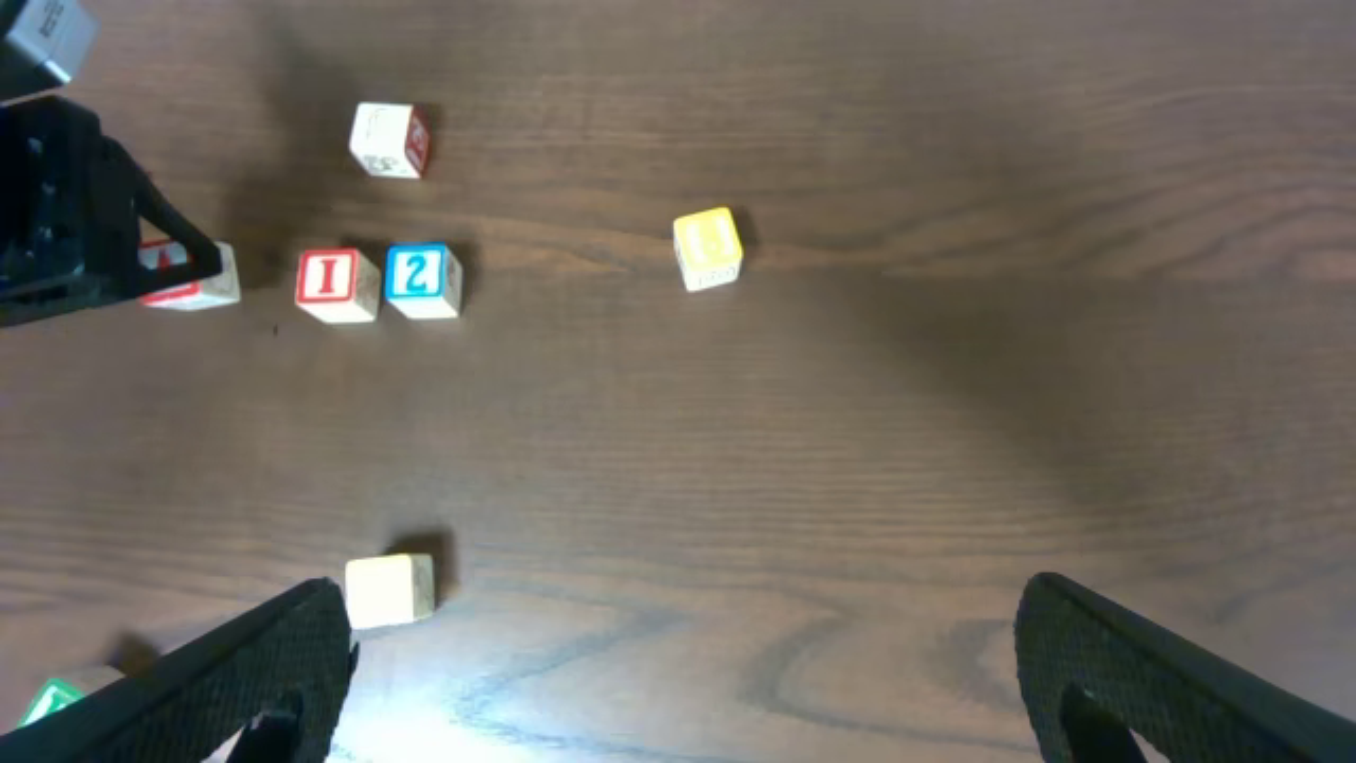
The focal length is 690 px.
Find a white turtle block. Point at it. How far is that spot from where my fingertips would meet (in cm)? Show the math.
Where the fingertips would meet: pixel (670, 630), depth ≈ 9.5 cm
White turtle block: pixel (420, 265), depth ≈ 35.3 cm
Forward = object depth - fingertip depth = 35.3 - 9.5 = 25.8 cm
Right of the fingertips ≈ -12.9 cm
Down from the fingertips ≈ -9.2 cm
Straight-line distance = √(forward² + right² + down²) = √(25.8² + (-12.9)² + (-9.2)²) = 30.3 cm
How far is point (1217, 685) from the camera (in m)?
0.063
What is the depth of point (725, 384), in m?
0.366
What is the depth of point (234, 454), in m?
0.361
